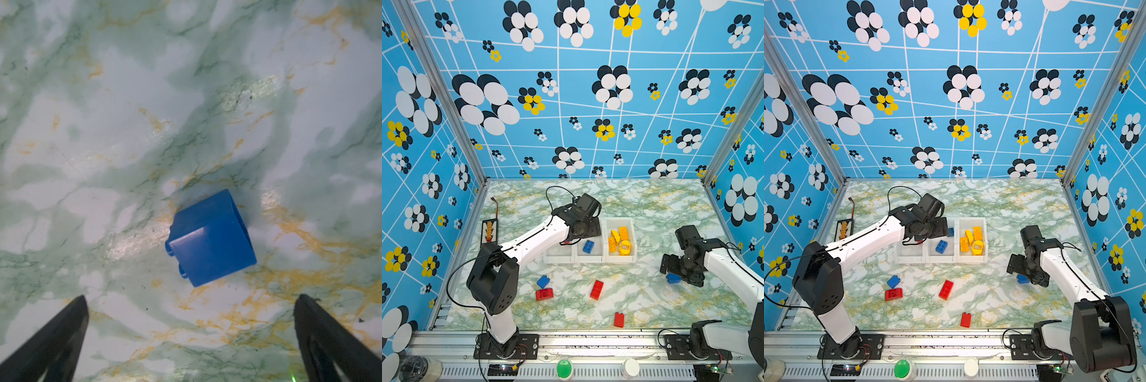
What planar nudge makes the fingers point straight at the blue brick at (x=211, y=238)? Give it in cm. 1.3 to the right / 1.6 up
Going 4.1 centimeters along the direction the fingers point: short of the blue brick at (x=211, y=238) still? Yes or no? no
